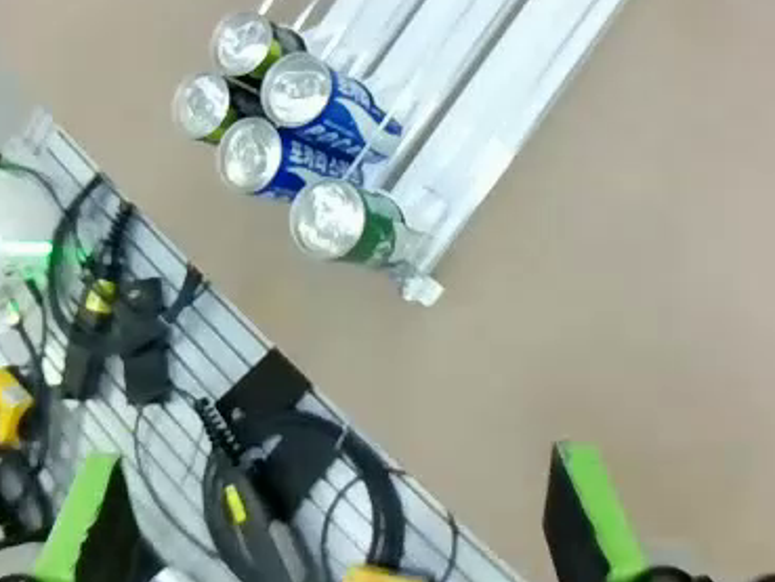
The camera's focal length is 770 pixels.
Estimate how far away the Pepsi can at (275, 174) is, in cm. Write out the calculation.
True size ≈ 4.3 cm
Edges: (265, 195), (293, 137)
Size in the image = sqrt((293 - 265)^2 + (195 - 137)^2) = 64 px
Distance from the camera = focal length * true size / size in the image = 770 * 4.3 / 64 = 51.7 cm
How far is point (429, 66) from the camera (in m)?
0.60
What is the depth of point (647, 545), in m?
0.50
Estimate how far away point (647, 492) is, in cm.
50.5
